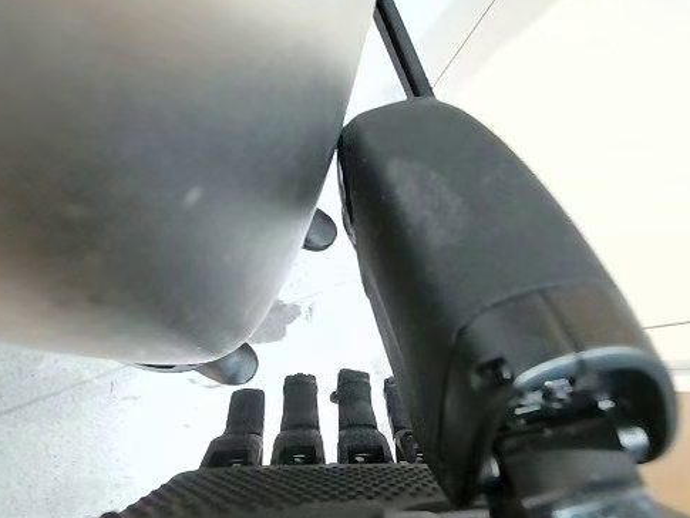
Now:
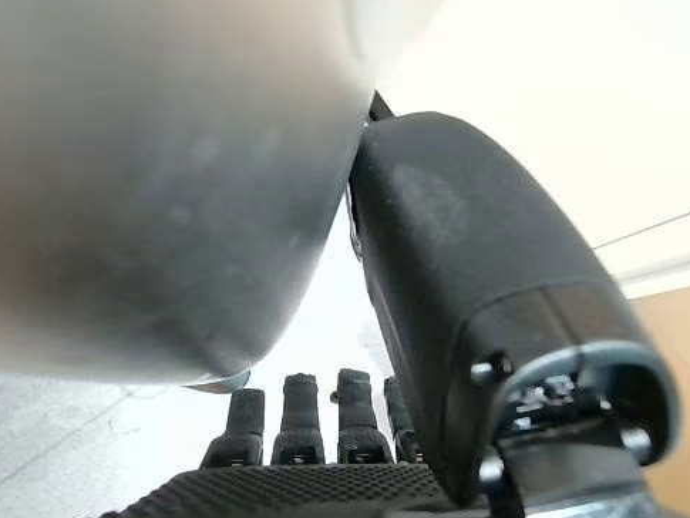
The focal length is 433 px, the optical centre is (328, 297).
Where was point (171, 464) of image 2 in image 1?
[158, 440]
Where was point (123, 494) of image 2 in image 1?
[107, 457]
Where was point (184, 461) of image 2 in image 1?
[171, 441]
